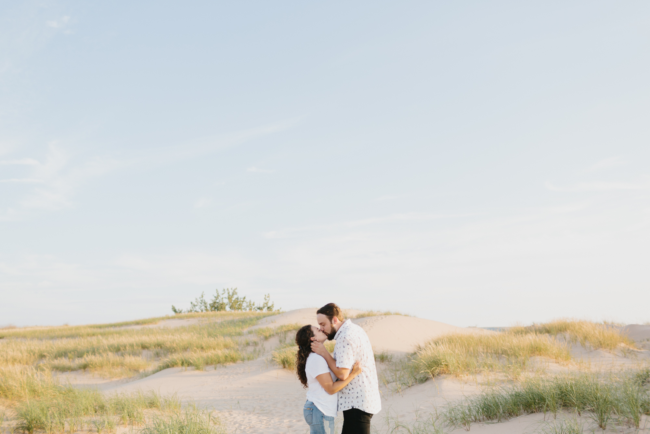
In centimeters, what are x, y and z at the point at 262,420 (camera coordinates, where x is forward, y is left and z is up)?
(919, 135, -440)

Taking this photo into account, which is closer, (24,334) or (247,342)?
(247,342)

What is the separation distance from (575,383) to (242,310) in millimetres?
45108

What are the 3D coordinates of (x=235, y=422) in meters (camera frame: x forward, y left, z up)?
(8.91, 1.89, -4.31)

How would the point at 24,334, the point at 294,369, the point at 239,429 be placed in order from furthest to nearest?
1. the point at 24,334
2. the point at 294,369
3. the point at 239,429

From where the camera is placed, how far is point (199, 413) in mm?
8609

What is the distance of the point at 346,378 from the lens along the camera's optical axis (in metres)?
3.93

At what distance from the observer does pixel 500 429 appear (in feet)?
19.6

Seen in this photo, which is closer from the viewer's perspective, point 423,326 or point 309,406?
point 309,406

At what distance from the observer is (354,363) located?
4059mm

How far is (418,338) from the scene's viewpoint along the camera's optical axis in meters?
17.5

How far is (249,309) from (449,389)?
147ft

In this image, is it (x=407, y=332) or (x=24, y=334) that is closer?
(x=407, y=332)

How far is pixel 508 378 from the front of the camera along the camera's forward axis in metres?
9.49

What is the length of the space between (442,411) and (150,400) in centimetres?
597

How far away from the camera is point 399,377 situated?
1121 centimetres

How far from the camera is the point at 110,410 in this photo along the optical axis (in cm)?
797

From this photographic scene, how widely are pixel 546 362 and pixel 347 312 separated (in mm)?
16116

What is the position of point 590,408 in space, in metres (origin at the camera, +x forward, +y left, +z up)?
(5.71, -3.58, -2.58)

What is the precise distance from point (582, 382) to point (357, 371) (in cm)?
430

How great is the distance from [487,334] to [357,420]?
12958 millimetres

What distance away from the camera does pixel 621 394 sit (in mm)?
5680

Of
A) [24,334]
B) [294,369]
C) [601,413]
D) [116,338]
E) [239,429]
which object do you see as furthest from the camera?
[24,334]
